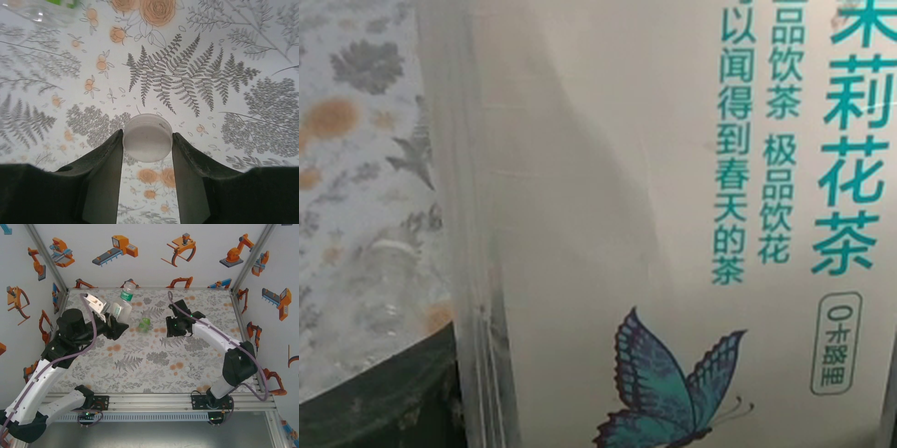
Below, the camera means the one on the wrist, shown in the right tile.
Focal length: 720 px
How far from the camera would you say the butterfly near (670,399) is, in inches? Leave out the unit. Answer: 3.2
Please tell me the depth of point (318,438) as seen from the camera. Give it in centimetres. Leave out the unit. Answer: 7.4
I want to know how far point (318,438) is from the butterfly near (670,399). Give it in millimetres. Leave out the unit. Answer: 36
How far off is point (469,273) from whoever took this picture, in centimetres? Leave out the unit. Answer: 8.2
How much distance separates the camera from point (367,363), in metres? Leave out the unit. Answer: 0.501
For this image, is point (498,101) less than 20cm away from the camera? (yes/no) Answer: Yes.
